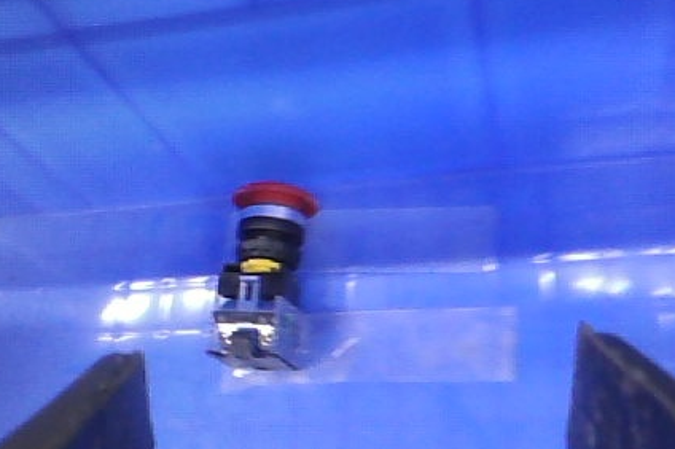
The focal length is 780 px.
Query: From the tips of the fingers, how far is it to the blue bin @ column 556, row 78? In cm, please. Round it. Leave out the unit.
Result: 20
